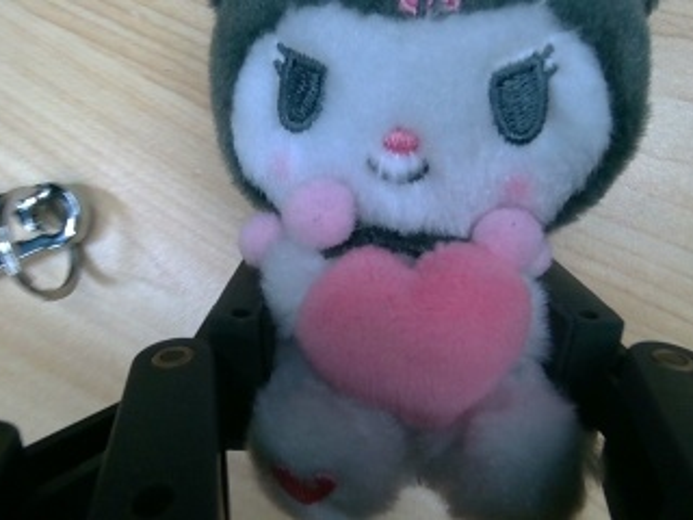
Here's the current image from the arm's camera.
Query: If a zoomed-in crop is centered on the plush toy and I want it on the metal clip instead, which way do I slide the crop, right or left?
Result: left
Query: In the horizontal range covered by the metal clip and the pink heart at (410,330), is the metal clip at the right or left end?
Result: left
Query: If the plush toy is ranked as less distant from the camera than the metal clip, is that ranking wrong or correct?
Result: correct
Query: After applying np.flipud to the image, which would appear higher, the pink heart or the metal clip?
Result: the pink heart
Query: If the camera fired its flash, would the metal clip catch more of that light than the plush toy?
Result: no
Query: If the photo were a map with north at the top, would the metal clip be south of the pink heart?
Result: no
